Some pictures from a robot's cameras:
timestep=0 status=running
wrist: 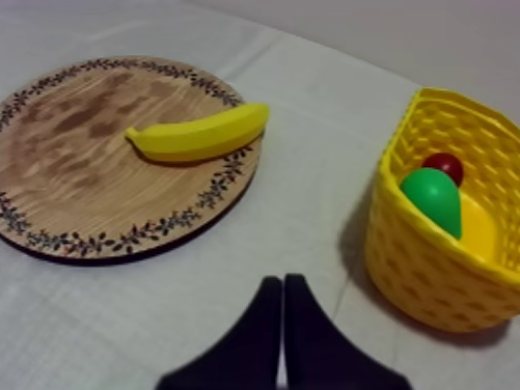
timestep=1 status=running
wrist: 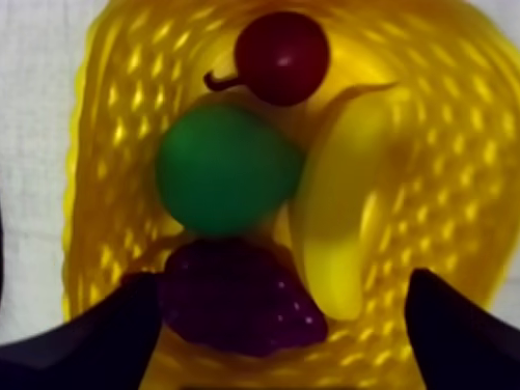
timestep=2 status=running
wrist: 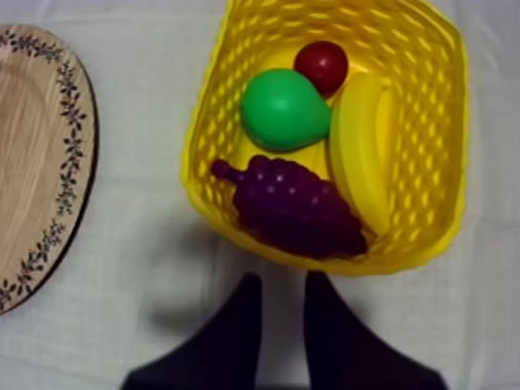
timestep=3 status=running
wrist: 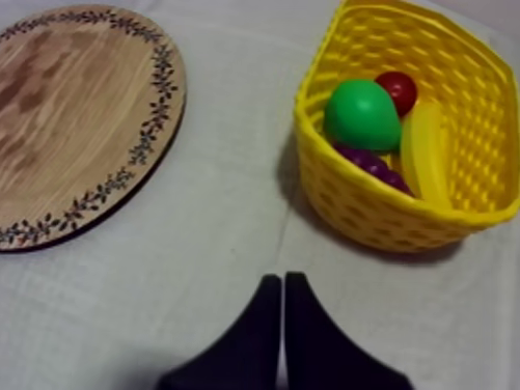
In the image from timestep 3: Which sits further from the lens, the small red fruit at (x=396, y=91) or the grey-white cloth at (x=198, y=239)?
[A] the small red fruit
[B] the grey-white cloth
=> [A] the small red fruit
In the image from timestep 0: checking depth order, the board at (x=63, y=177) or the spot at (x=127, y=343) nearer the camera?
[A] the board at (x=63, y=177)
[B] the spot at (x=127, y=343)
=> [B] the spot at (x=127, y=343)
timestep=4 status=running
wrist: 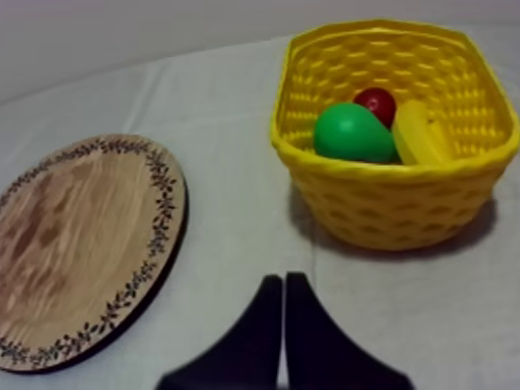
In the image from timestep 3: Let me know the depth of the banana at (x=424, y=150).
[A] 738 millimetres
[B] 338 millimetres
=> [B] 338 millimetres
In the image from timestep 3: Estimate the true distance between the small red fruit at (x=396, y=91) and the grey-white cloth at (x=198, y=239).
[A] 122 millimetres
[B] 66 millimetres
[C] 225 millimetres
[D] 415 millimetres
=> [C] 225 millimetres
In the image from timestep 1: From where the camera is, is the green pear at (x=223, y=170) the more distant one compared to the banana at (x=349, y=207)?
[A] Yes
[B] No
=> [B] No
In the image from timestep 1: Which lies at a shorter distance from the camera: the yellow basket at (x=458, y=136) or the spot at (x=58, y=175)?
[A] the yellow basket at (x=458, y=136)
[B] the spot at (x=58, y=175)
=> [A] the yellow basket at (x=458, y=136)
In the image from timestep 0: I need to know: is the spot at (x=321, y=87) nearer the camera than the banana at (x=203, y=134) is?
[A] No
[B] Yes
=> [A] No
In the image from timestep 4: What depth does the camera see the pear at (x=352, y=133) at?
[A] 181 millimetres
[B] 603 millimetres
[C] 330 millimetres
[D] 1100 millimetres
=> [C] 330 millimetres
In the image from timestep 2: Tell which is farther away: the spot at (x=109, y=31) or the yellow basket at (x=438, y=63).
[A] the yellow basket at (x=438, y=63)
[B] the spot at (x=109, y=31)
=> [B] the spot at (x=109, y=31)
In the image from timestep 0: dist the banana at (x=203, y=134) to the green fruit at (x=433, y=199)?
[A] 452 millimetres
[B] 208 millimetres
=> [B] 208 millimetres
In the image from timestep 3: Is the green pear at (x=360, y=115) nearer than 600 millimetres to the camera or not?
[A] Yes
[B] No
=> [A] Yes
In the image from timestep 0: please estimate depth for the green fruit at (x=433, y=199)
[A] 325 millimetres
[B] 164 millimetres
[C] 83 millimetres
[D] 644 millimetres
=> [A] 325 millimetres
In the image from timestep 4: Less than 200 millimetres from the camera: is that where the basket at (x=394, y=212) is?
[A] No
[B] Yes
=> [A] No
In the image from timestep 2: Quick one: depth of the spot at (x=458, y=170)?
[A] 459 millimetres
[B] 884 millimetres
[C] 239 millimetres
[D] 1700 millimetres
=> [C] 239 millimetres
